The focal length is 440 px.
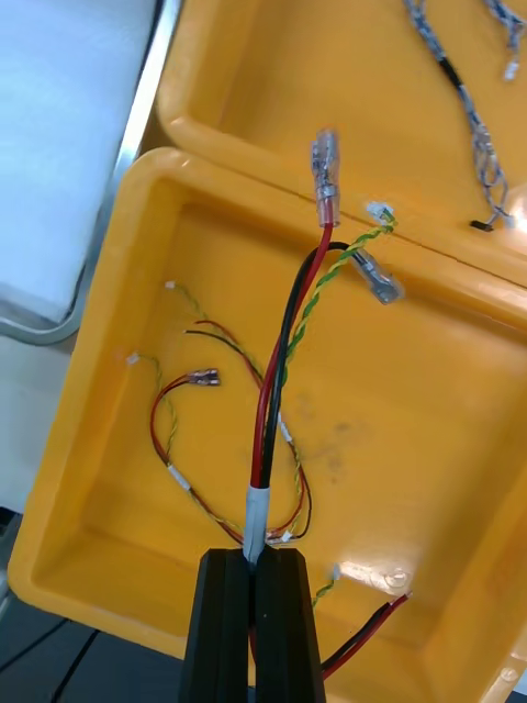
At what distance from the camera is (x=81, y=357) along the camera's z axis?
0.827 ft

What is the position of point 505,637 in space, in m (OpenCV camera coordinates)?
(0.167, 0.191, 0.285)

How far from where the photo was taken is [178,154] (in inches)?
8.88

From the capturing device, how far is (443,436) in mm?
318

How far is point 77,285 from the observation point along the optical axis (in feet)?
0.995

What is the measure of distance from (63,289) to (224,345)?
12.0 cm

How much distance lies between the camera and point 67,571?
0.304 metres

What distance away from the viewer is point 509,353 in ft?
0.998

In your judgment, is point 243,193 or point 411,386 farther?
point 411,386

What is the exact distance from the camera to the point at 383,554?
0.340 meters

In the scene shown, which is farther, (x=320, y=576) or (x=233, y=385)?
(x=320, y=576)

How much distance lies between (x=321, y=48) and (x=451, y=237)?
0.150 m

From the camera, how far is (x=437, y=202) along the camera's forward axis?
28.4cm

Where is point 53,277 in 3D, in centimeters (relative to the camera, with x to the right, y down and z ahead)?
(-14.1, -5.2, 30.3)

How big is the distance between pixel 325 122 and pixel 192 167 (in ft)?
0.351

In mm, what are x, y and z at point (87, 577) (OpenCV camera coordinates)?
(-119, 161, 306)

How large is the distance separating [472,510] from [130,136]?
0.356 m

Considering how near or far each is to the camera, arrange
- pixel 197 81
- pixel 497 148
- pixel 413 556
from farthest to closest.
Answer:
pixel 413 556, pixel 497 148, pixel 197 81

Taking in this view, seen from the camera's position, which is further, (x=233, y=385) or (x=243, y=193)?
(x=233, y=385)

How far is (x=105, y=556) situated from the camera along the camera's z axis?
329 millimetres

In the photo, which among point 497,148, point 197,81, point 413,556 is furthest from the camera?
point 413,556

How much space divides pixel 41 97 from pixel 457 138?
271 mm

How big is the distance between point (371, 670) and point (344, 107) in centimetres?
40.0
